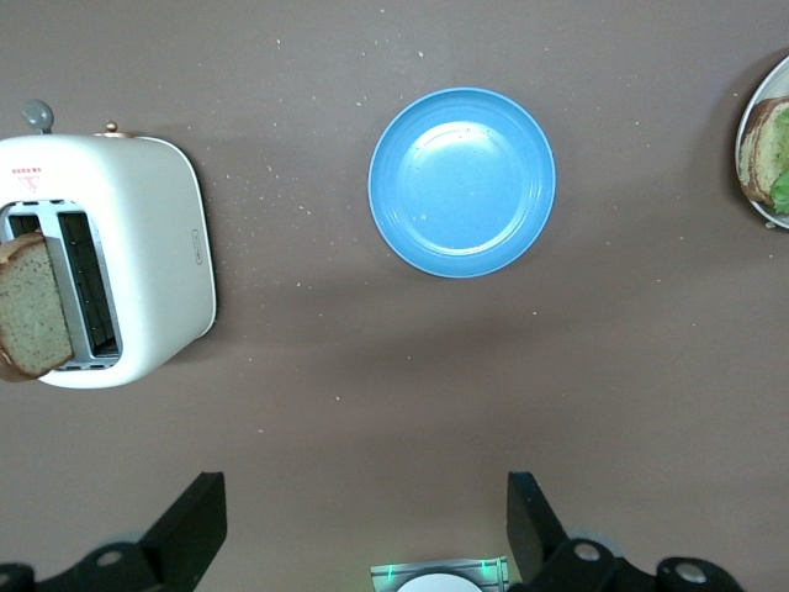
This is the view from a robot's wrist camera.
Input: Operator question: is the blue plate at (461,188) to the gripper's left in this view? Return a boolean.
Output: false
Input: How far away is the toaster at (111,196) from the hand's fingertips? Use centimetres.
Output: Around 35.1 cm, I'd say.
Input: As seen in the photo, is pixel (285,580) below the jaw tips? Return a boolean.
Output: True.
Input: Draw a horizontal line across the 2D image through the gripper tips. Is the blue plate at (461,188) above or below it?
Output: In the 2D image, the blue plate at (461,188) is above the gripper tips.
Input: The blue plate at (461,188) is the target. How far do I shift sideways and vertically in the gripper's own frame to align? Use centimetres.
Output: Move the gripper 7.9 cm right and 15.4 cm up.
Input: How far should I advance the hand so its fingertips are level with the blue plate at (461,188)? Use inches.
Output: 14.8 in from the fingertips.
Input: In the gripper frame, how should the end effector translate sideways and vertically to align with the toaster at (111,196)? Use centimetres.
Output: The sideways and vertical offset from the gripper's axis to the toaster at (111,196) is 22.6 cm left and 12.8 cm up.
